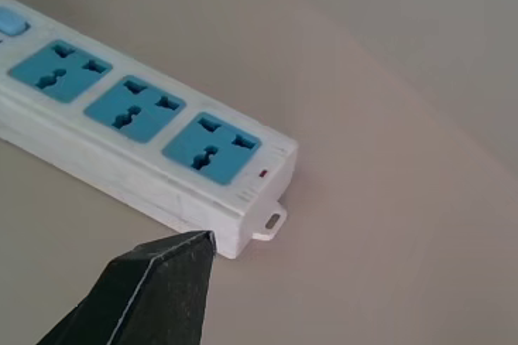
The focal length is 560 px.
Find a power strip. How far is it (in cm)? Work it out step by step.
Location: (130, 130)
Edge pixels: (73, 175), (133, 61)
Apparent span = √((133 - 73)² + (175 - 61)²) = 129 px
Physical span ≈ 6.3 cm
Distance from the camera = focal length × physical span / apparent span = 560 × 6.3 / 129 = 27.3 cm
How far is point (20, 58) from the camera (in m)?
0.262
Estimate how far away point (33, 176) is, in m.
0.268
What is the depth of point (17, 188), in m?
0.261
